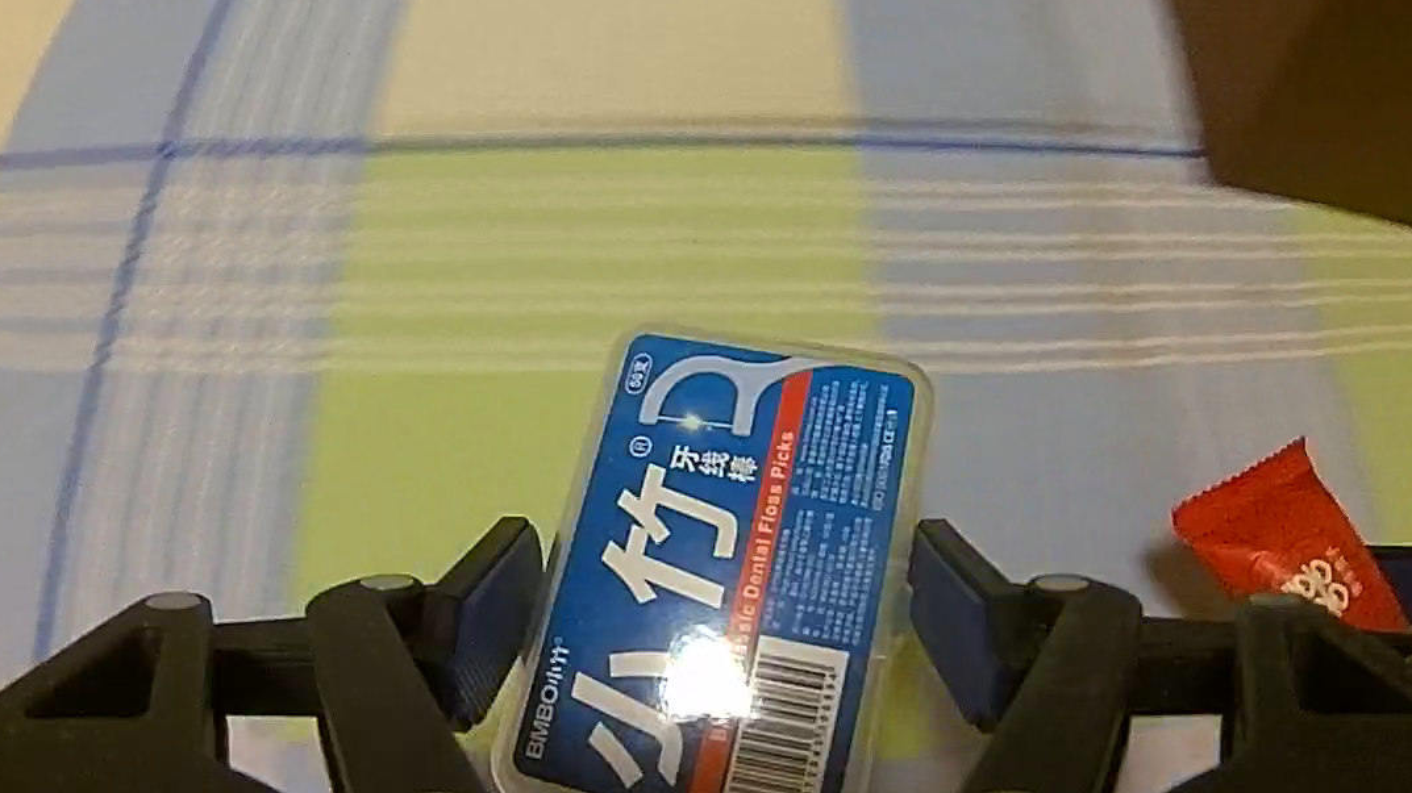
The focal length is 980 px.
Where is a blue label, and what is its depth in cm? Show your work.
Pixel: (717, 597)
Edges: (570, 541), (875, 615)
Size in the image = √((875 - 570)² + (615 - 541)²) = 314 px
Actual size ≈ 4.7 cm
Distance from the camera = focal length × actual size / size in the image = 980 × 4.7 / 314 = 14.7 cm
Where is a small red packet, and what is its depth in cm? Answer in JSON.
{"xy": [1273, 526], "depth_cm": 18.8}
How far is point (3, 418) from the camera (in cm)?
22.9
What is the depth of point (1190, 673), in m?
0.09
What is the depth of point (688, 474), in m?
0.15
